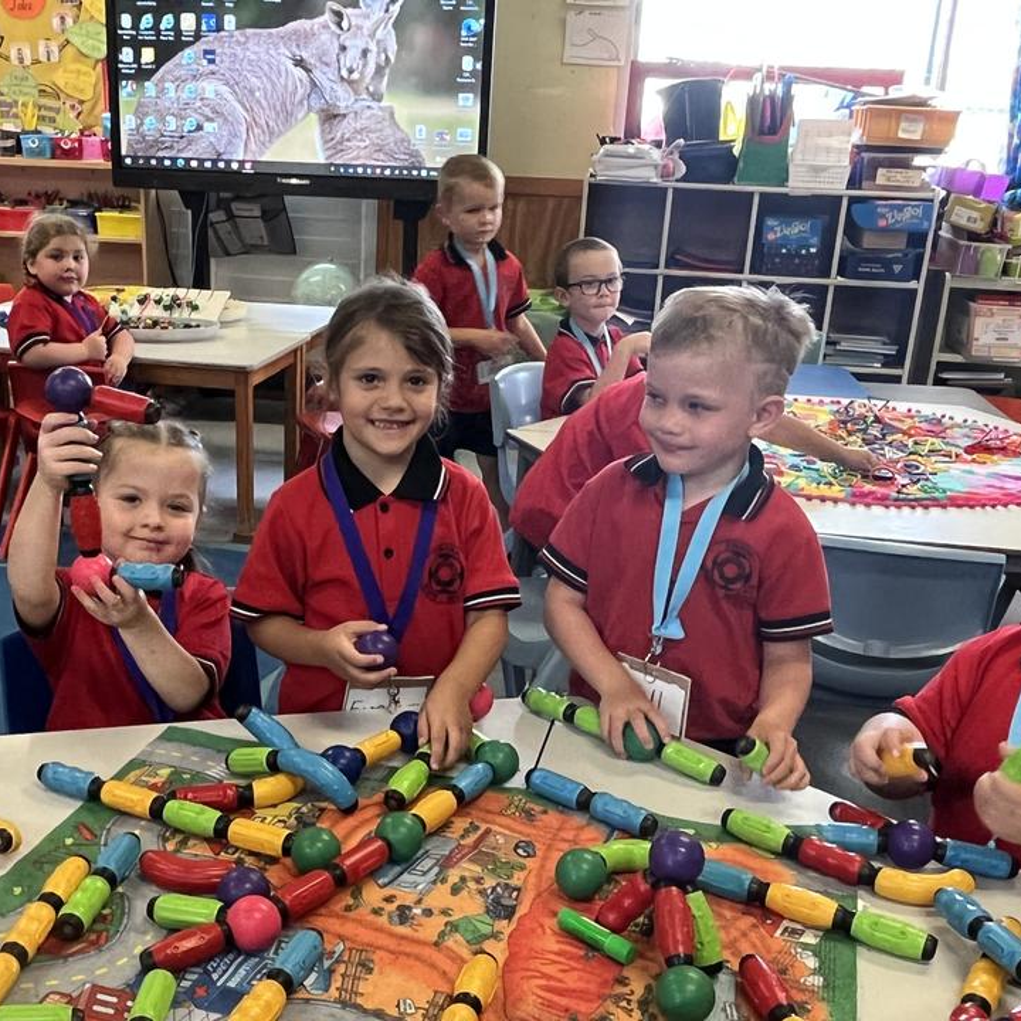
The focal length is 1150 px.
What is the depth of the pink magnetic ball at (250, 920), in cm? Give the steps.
Endpoints: (225, 923), (283, 923)
Actual size ≈ 5.5 cm
Apparent size = 283 − 225 = 58 px
Distance from the camera = focal length × actual size ÷ apparent size = 1150 × 5.5 ÷ 58 = 109.1 cm
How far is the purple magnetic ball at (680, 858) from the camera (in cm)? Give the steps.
Endpoints: (676, 829), (676, 887)
Actual size ≈ 5.8 cm
Apparent size = 887 − 829 = 58 px
Distance from the camera = focal length × actual size ÷ apparent size = 1150 × 5.8 ÷ 58 = 115.0 cm
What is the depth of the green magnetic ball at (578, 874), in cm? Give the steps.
Endpoints: (554, 874), (610, 874)
Actual size ≈ 5.8 cm
Apparent size = 610 − 554 = 56 px
Distance from the camera = focal length × actual size ÷ apparent size = 1150 × 5.8 ÷ 56 = 119.1 cm
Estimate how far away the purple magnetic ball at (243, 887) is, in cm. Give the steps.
Endpoints: (214, 890), (272, 890)
Actual size ≈ 5.6 cm
Apparent size = 272 − 214 = 58 px
Distance from the camera = focal length × actual size ÷ apparent size = 1150 × 5.6 ÷ 58 = 111.0 cm
